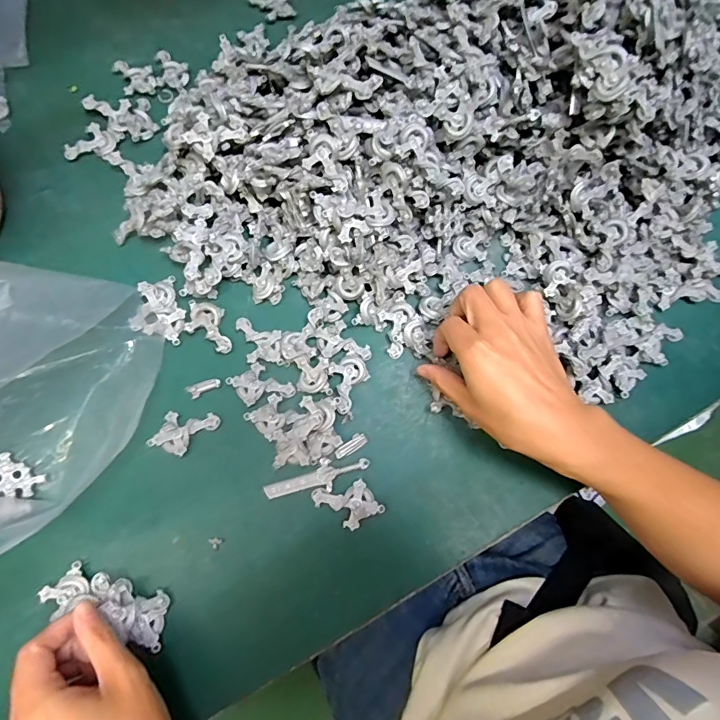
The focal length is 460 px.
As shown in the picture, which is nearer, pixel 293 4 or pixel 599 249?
pixel 599 249

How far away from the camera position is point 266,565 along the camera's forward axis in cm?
32.0

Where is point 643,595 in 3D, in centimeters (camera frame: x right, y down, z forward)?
(24.7, 20.7, 40.3)

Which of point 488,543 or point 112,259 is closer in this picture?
point 488,543

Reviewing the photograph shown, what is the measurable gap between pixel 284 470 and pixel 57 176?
32.9 cm

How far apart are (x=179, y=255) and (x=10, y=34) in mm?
302

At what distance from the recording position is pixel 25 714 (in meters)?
0.220

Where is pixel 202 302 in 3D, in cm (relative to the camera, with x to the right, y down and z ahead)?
(-12.8, -4.6, 36.8)

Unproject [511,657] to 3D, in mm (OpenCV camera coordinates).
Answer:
(114, 225, 345)

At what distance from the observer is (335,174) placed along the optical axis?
1.160ft

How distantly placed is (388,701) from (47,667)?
262mm

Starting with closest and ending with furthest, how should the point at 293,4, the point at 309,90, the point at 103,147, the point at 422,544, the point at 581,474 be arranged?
the point at 581,474
the point at 422,544
the point at 309,90
the point at 103,147
the point at 293,4

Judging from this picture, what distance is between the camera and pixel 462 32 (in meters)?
0.343

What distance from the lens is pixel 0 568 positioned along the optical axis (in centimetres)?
31.2

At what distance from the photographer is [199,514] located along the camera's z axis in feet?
1.081

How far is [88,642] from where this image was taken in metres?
0.258

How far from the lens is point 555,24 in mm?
376

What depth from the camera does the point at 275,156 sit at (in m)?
0.350

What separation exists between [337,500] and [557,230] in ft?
0.942

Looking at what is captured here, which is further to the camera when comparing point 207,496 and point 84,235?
point 84,235

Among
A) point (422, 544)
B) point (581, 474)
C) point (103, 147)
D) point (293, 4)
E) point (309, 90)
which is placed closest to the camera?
point (581, 474)

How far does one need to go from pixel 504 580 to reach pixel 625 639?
108mm

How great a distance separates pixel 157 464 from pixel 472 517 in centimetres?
23.5
